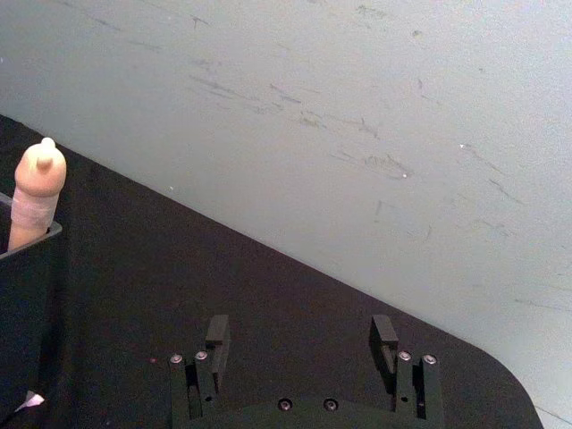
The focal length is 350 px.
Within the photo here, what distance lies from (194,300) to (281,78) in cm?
24.9

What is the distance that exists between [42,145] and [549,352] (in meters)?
0.521

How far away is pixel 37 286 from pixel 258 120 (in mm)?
294

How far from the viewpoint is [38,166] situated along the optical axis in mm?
136

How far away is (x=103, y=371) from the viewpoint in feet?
0.792

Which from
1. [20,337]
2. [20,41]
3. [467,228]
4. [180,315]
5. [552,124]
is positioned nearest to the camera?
[20,337]

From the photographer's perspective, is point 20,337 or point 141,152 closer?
point 20,337

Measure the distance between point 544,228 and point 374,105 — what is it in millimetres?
217

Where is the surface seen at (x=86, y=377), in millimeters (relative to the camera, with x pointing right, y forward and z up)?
(-132, 234, -109)

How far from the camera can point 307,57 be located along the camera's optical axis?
368 mm

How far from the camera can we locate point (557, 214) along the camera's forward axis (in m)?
0.354

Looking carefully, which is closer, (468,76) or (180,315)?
(180,315)

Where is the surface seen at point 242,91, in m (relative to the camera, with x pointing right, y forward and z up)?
(-0.047, 0.400, 0.140)

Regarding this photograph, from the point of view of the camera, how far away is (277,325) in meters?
0.337

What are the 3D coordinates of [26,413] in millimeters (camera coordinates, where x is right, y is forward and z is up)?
(-150, 204, -116)

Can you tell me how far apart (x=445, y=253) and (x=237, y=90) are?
302mm

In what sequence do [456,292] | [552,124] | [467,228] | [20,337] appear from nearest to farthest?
[20,337] → [552,124] → [467,228] → [456,292]

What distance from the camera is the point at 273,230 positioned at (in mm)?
451

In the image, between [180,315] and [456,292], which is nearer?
[180,315]

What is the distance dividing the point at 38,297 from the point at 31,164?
0.238 ft

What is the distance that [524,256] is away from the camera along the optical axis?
377 mm

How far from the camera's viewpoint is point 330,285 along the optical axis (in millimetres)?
422

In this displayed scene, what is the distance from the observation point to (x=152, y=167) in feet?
1.543
